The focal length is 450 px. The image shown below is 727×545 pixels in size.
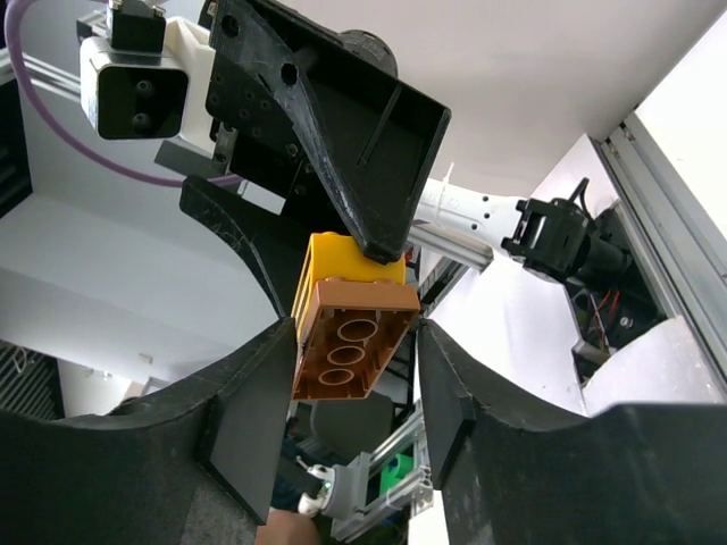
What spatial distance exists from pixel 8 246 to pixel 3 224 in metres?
0.154

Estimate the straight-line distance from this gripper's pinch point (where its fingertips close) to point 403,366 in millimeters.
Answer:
3091

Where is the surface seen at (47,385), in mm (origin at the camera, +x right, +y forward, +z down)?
(-2734, 3689, 973)

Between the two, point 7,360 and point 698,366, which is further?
point 7,360

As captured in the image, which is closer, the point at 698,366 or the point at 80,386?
the point at 698,366

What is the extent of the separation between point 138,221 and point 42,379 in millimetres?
1830

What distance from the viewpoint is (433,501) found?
2.470 ft

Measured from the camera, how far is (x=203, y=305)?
9.949 ft

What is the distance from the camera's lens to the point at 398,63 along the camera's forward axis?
27.96 inches

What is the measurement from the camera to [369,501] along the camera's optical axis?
3.297 ft

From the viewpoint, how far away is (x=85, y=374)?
11.949 ft

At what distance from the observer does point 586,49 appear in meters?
0.657

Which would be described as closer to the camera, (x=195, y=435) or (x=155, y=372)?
(x=195, y=435)

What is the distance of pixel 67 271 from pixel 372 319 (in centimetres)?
347.2

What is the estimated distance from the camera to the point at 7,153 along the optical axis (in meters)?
2.666

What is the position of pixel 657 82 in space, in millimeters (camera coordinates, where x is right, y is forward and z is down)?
(430, 668, -284)

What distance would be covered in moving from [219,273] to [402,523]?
7.932 feet

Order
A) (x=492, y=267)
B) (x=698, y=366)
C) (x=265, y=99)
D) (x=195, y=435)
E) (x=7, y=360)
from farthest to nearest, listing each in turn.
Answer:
(x=7, y=360) → (x=492, y=267) → (x=698, y=366) → (x=265, y=99) → (x=195, y=435)

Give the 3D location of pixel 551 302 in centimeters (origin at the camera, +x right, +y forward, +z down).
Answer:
(26.5, 66.2, 5.0)

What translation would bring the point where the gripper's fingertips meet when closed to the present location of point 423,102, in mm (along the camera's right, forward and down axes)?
(26, 28, -85)

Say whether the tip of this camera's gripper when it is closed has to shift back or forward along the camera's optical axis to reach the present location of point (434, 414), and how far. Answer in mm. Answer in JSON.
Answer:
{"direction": "back", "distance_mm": 44}

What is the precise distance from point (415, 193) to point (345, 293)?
0.049 m

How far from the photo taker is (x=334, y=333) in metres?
0.144

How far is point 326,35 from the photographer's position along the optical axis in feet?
0.573

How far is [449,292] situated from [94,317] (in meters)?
2.969

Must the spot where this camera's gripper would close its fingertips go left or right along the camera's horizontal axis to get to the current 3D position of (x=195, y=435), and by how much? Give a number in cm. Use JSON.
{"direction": "left", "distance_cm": 2.1}

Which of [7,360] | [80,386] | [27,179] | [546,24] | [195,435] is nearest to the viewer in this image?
[195,435]
